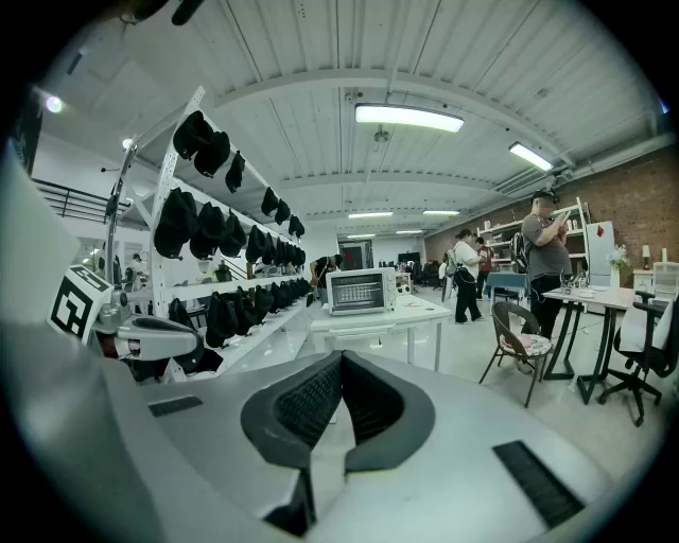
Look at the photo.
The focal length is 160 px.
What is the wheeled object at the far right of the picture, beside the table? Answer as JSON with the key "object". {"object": "office chair"}
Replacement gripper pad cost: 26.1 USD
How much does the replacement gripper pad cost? 26.1 USD
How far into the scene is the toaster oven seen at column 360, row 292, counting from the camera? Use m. 0.98 m
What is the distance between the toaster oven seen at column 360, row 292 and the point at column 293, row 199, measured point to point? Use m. 3.62 m
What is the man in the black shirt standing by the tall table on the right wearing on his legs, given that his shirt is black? Dark trousers, but his shirt is grey.
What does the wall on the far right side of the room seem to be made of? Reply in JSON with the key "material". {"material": "brick"}
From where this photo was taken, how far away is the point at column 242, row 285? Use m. 0.85 m
